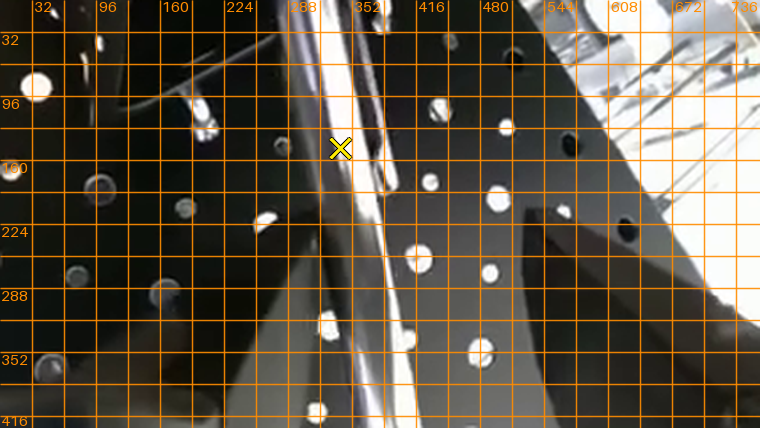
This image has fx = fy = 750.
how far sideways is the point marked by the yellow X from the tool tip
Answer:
left by 0.4 inches
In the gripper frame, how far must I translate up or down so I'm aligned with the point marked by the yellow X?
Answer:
up by 0.6 inches
